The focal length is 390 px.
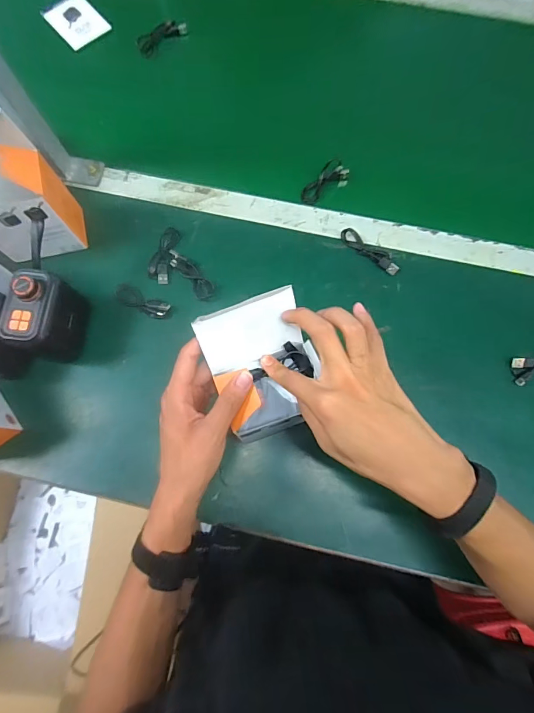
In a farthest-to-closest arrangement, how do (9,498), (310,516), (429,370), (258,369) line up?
(9,498) > (429,370) > (310,516) > (258,369)

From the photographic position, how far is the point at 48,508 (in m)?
1.06

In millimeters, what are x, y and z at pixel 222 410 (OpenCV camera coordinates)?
(-40, 48, 343)

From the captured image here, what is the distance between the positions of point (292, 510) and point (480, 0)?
33.68 inches

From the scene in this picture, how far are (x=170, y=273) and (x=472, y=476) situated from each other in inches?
16.23

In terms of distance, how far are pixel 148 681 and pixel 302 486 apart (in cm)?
23.6

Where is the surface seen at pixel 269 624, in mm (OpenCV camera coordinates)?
(2, 254, 360)

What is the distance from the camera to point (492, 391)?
485mm

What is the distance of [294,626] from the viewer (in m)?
0.35

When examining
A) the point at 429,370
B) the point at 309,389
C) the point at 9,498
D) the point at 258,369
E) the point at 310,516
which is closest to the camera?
the point at 309,389

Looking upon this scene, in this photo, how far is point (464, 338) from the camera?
50.3cm

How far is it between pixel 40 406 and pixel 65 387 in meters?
0.04

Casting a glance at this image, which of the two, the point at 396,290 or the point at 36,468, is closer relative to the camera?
the point at 36,468

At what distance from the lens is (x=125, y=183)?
0.56 meters

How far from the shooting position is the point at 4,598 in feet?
3.29

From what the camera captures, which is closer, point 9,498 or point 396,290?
point 396,290

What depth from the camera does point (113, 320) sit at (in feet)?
1.64

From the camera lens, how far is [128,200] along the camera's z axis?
0.55m

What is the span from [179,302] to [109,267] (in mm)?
107

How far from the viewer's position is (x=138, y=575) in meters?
0.35

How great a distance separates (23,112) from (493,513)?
64.5 cm

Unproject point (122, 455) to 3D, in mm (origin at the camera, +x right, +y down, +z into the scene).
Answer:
(-177, 121, 470)

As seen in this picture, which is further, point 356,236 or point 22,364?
point 356,236
